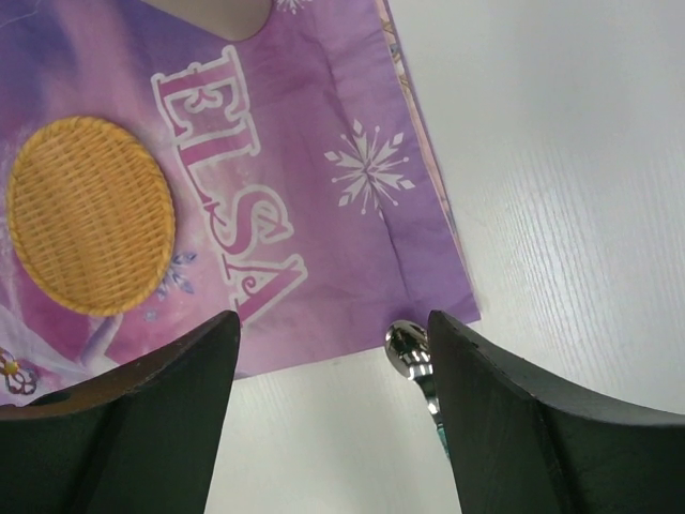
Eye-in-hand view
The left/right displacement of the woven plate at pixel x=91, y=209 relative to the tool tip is 229 mm left.
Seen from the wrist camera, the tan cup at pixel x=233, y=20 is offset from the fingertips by 74 mm left.
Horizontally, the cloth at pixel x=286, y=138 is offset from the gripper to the left.
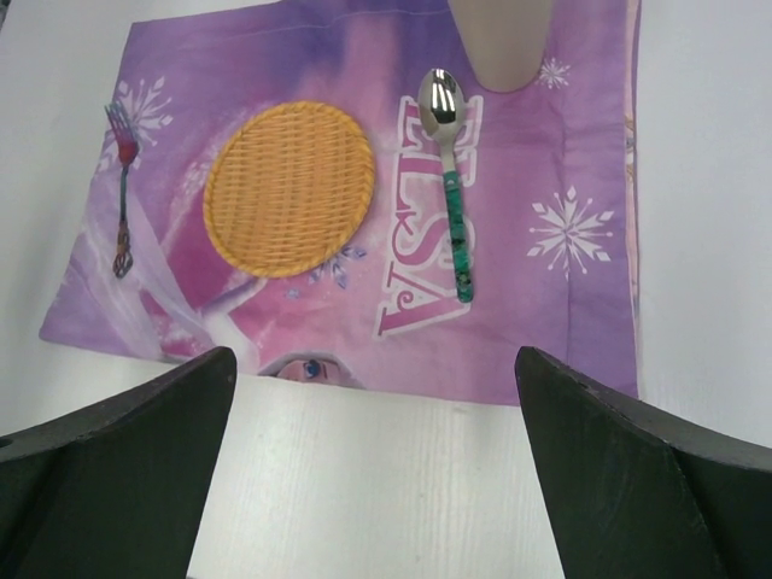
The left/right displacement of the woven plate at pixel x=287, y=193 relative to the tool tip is 91 mm left.
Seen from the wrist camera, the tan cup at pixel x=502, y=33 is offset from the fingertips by 90 mm right.
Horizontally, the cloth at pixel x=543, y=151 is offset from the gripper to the right.
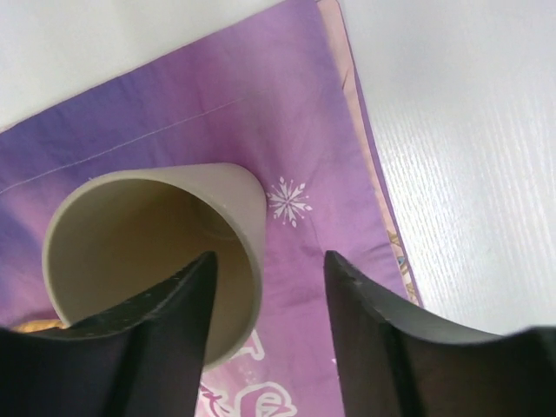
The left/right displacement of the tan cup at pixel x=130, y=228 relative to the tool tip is 74 mm left.
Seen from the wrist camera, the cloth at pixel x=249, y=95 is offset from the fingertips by 15 mm left.
